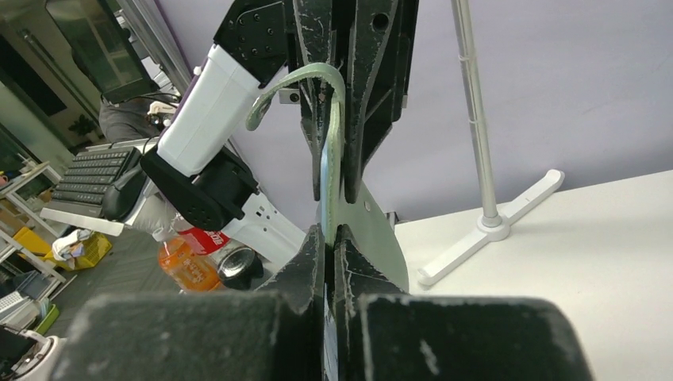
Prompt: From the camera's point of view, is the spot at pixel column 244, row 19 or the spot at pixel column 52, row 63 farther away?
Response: The spot at pixel column 52, row 63 is deeper.

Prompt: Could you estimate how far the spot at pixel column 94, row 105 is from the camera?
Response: The spot at pixel column 94, row 105 sits about 4.71 m away.

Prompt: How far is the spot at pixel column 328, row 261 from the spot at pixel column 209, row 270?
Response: Roughly 0.80 m in a straight line.

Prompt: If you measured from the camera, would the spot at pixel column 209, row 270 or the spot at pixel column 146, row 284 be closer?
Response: The spot at pixel column 209, row 270 sits closer.

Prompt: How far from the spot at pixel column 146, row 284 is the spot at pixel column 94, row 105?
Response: Somewhere around 3.49 m.

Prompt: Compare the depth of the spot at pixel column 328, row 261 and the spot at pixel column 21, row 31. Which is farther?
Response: That would be the spot at pixel column 21, row 31.

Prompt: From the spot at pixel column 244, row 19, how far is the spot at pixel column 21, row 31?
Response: roughly 5.73 m

